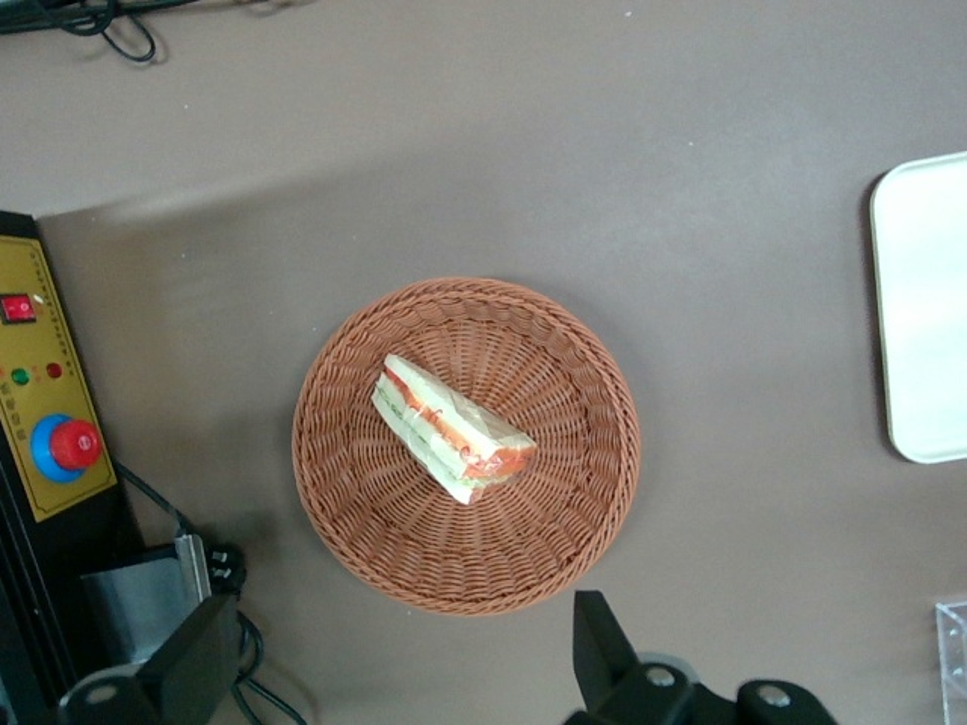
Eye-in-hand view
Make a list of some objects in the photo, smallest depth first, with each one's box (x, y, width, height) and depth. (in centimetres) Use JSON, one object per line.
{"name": "sandwich", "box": [372, 355, 164, 148], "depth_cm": 42.5}
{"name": "yellow black control box", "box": [0, 234, 116, 289], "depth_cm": 48.0}
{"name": "white plastic tray", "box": [872, 153, 95, 311], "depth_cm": 49.6}
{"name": "brown wicker basket", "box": [293, 278, 348, 337], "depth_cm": 51.9}

